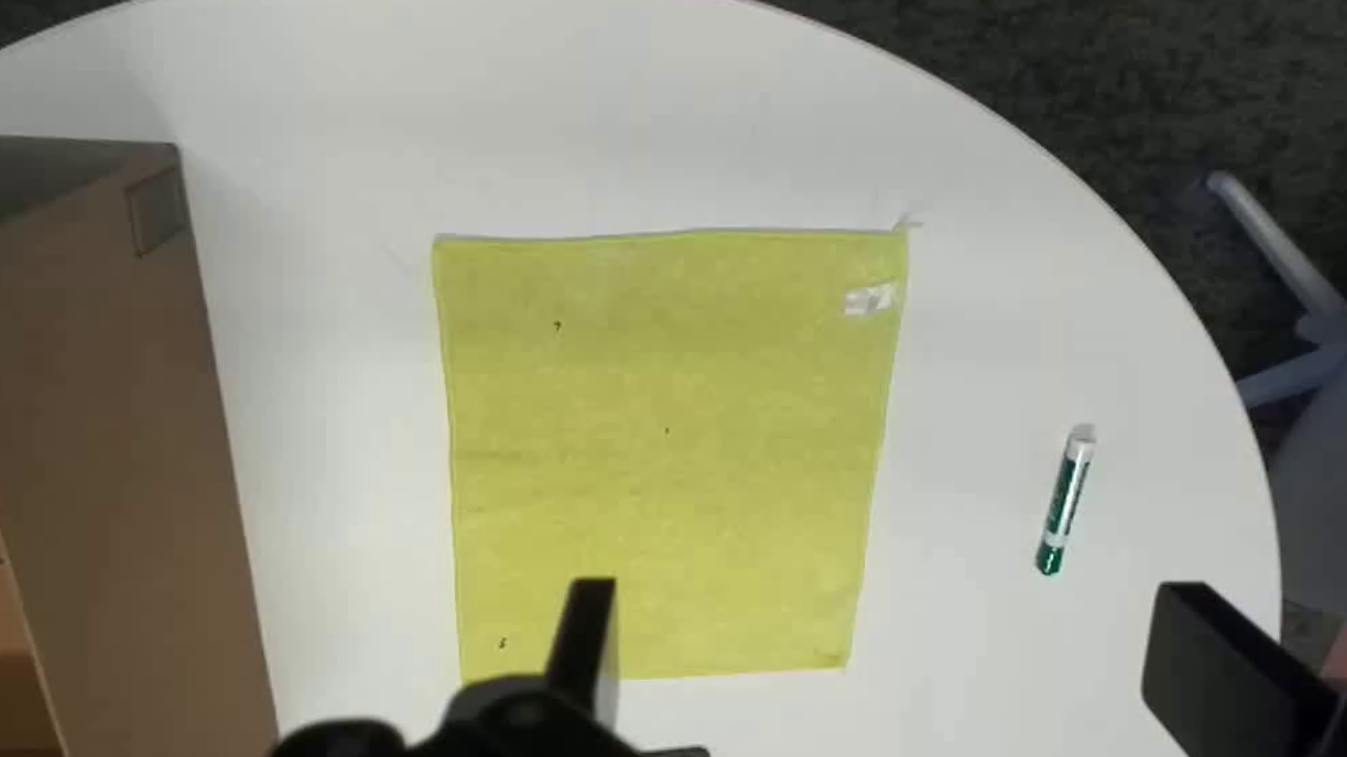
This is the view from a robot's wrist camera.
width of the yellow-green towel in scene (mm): 313
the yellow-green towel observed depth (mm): 692
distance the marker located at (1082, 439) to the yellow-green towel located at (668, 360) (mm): 326
